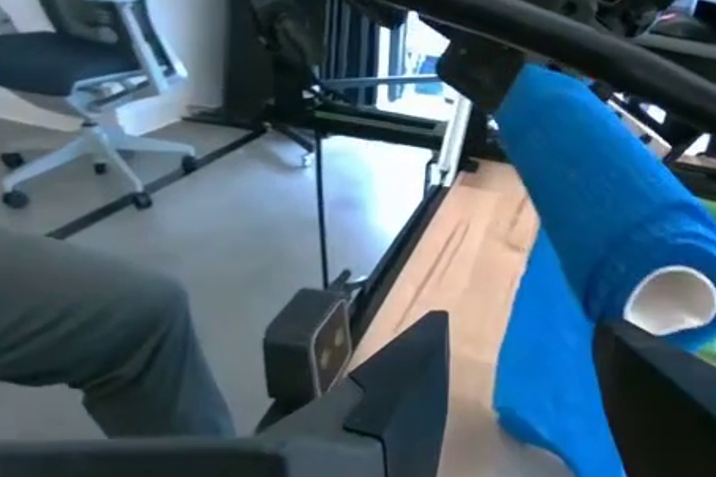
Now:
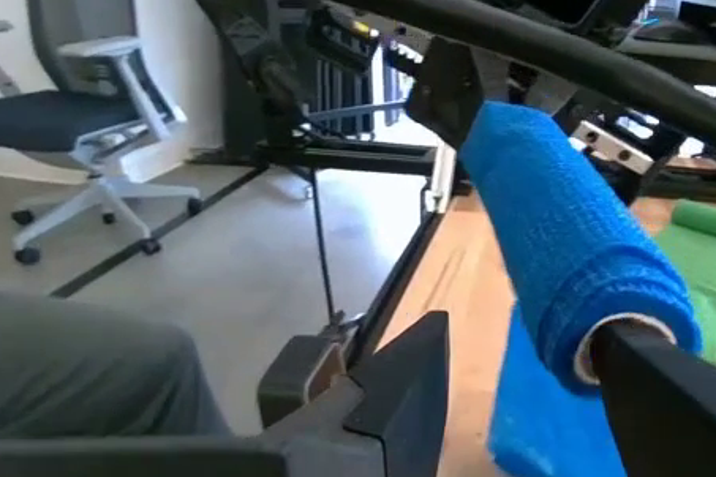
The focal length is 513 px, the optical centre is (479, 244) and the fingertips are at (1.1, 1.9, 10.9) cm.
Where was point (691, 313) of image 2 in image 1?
out of view
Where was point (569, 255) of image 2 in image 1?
[628, 208]
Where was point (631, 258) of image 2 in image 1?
[683, 213]
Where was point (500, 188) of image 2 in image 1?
[542, 147]
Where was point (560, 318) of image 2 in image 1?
[616, 265]
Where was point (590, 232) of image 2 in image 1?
[648, 188]
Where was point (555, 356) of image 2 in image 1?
[605, 304]
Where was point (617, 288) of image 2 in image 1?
[676, 240]
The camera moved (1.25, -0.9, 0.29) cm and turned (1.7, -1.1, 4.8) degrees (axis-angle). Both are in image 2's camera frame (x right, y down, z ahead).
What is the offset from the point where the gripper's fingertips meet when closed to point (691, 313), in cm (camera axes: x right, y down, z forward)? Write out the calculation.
Match in image 1: out of view, so can't triangulate
Depth ~ 9.7 cm
Right of the camera = (x - centre x) * depth / focal length = (691 - 479) * 9.7 / 513 = 4.0 cm
Down from the camera = (y - centre y) * depth / focal length = (313 - 244) * 9.7 / 513 = 1.3 cm
Offset = (right, down, depth) - fingertips = (4.0, 1.3, 9.7) - (1.1, 1.9, 10.9) = (2.9, -0.6, -1.2) cm
Is that point where the fingertips would close? maybe
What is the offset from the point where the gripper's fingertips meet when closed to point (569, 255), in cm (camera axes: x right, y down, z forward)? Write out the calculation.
Match in image 1: (628, 208)
Lens distortion: small
With the camera's turn undone = (628, 208) rotated by (-1.7, 1.1, -4.8) degrees = (635, 210)
Shift in x = 635 - 569 = 66 px
Pixels from centre = 635 - 479 = 156 px
Depth = (focal length * move right - pixels from centre * move ahead) / shift = (513 * 1.25 - 156 * 0.29) / 66 = (641.25 - 45.24) / 66 = 596.01 / 66 = 9.0 cm
Right of the camera = (x - centre x) * depth / focal length = (569 - 479) * 9.0 / 513 = 1.6 cm
Down from the camera = (y - centre y) * depth / focal length = (255 - 244) * 9.0 / 513 = 0.2 cm
Offset = (right, down, depth) - fingertips = (1.6, 0.2, 9.0) - (1.1, 1.9, 10.9) = (0.5, -1.7, -1.9) cm
Is that point where the fingertips would close? no
